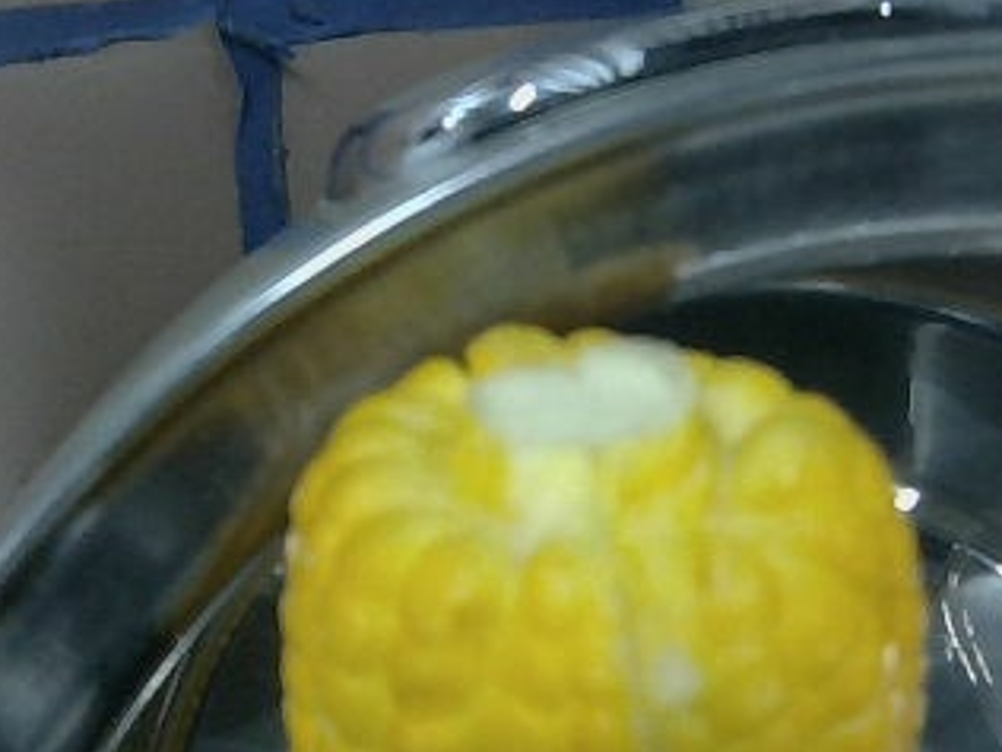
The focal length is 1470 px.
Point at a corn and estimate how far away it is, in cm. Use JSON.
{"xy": [604, 610], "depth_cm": 11.8}
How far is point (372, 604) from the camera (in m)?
0.120
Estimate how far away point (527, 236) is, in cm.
13.0
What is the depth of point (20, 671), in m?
0.132
